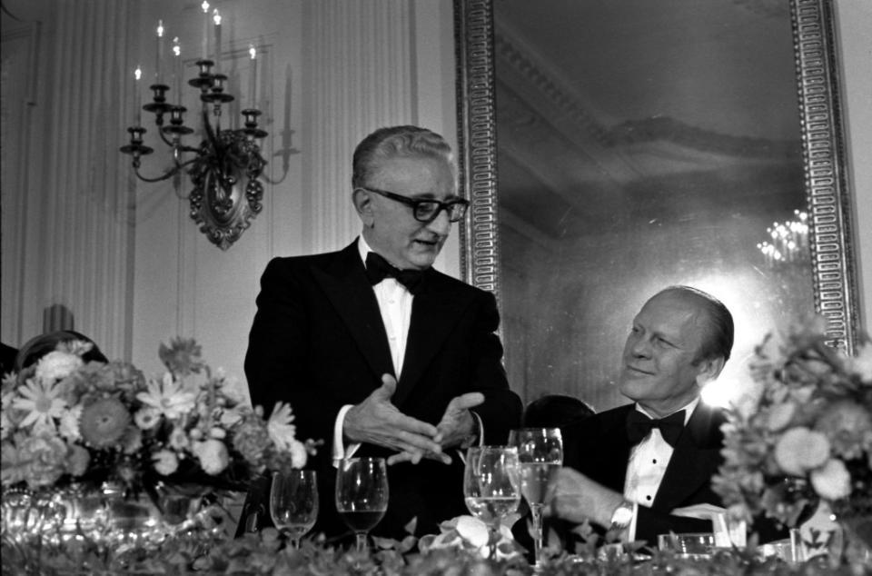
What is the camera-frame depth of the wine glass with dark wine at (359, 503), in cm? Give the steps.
Opposite edges: (361, 457), (361, 549)
Physical span across the view ≈ 14.6 cm
Span in the image = 549 - 457 = 92 px
Focal length ≈ 1180 px
Depth = focal length · physical span / span in the image = 1180 · 14.6 / 92 = 187.3 cm
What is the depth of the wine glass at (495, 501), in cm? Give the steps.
Opposite edges: (482, 445), (495, 557)
Physical span across the view ≈ 18.1 cm
Span in the image = √((495 - 482)² + (557 - 445)²) = 113 px
Depth = focal length · physical span / span in the image = 1180 · 18.1 / 113 = 189.0 cm
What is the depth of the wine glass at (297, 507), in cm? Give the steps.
Opposite edges: (294, 469), (294, 546)
Physical span across the view ≈ 12.7 cm
Span in the image = 546 - 469 = 77 px
Depth = focal length · physical span / span in the image = 1180 · 12.7 / 77 = 194.6 cm
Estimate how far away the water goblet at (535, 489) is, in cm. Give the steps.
Opposite edges: (511, 432), (540, 565)
Physical span across the view ≈ 22.7 cm
Span in the image = √((540 - 511)² + (565 - 432)²) = 136 px
Depth = focal length · physical span / span in the image = 1180 · 22.7 / 136 = 197.0 cm
